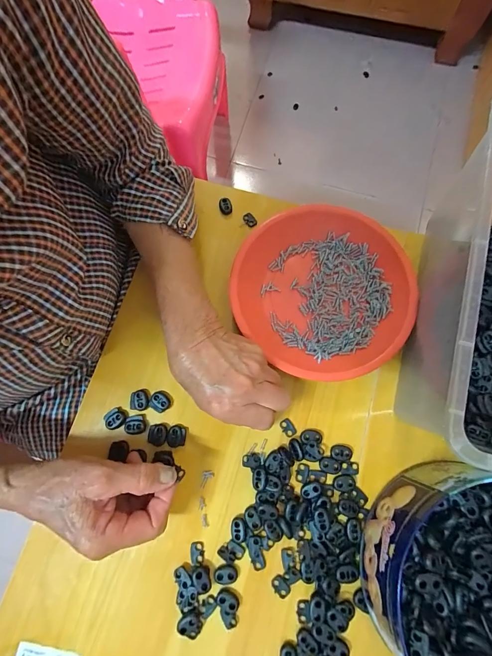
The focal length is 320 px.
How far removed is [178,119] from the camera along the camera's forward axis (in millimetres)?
645

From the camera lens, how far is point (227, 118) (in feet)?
3.221

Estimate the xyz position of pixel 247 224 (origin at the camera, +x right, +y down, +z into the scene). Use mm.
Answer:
(2, -127, 390)

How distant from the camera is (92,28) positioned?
20.5cm

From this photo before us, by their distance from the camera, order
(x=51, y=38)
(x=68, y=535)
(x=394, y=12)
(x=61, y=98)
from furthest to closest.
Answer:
(x=394, y=12) > (x=68, y=535) > (x=61, y=98) > (x=51, y=38)

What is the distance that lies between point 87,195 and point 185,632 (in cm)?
42.2

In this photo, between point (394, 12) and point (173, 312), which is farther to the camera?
point (394, 12)

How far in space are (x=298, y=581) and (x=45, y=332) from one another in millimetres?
323

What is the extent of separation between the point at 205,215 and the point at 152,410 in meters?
0.238

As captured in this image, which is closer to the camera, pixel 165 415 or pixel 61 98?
pixel 61 98

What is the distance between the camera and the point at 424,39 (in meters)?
0.965

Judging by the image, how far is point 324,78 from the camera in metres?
1.041

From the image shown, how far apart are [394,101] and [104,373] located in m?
1.230

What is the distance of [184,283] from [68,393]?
0.663 ft

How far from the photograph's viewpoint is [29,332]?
26.9cm

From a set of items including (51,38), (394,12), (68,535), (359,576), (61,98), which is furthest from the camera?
(394,12)

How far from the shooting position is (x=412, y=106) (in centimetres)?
103.6

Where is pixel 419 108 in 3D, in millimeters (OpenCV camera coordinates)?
(562, -713, 1036)

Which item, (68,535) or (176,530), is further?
(176,530)

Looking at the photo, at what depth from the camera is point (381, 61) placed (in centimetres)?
100.5

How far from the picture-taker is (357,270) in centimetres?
36.6

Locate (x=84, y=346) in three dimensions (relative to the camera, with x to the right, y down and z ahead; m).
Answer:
(-0.159, 0.018, 0.315)

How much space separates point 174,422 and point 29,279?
0.188m
